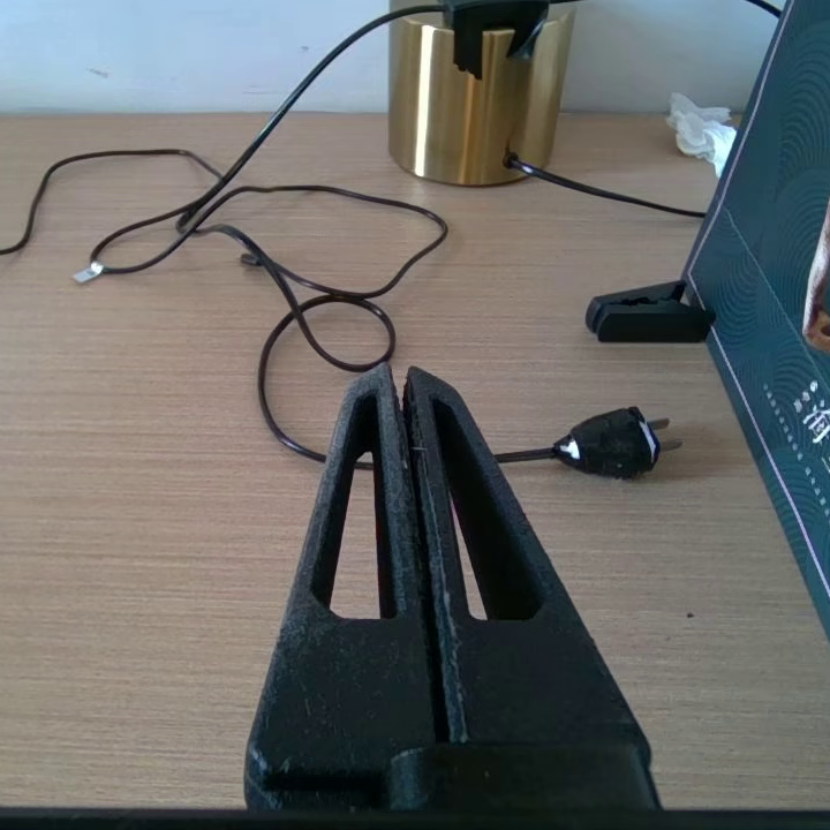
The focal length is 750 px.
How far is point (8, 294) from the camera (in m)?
0.436
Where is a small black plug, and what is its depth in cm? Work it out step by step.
Location: (613, 447)
Opposite edges: (604, 413), (630, 478)
Apparent size = √((630 − 604)² + (478 − 413)²) = 70 px
Physical size ≈ 3.0 cm
Depth = focal length × physical size / apparent size = 750 × 3.0 / 70 = 32.1 cm
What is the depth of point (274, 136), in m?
0.555
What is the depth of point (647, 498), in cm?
33.0
